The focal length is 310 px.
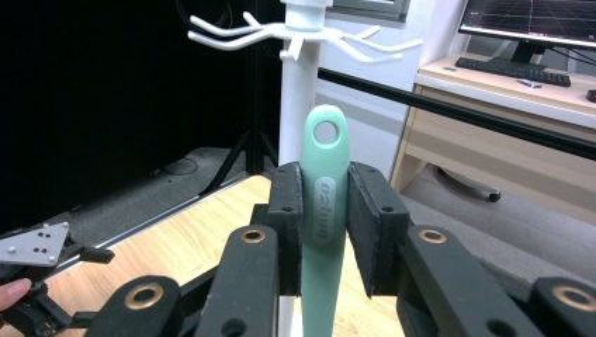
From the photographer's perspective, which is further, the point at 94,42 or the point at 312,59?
the point at 94,42

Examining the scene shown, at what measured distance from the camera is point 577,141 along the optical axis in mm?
827

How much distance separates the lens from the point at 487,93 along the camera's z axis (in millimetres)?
1162

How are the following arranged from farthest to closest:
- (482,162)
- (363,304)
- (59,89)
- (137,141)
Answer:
1. (137,141)
2. (482,162)
3. (59,89)
4. (363,304)

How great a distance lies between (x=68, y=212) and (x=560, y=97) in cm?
209.0

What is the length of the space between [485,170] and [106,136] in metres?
1.66

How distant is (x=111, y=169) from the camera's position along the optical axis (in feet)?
4.65

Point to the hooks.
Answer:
(241, 31)

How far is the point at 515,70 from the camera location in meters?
1.31

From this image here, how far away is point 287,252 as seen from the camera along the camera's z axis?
0.254ft

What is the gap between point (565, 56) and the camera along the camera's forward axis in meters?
1.60

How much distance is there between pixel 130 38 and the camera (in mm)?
1243

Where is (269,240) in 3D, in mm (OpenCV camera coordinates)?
(-6, 16, 68)

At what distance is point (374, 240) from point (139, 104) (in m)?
1.54

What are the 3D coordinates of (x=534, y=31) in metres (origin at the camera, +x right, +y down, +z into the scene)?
(1.024, -0.590, 1.308)

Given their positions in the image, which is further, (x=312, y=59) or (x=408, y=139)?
(x=408, y=139)

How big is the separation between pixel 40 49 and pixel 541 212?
2463 millimetres

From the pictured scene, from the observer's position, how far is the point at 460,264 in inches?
2.35
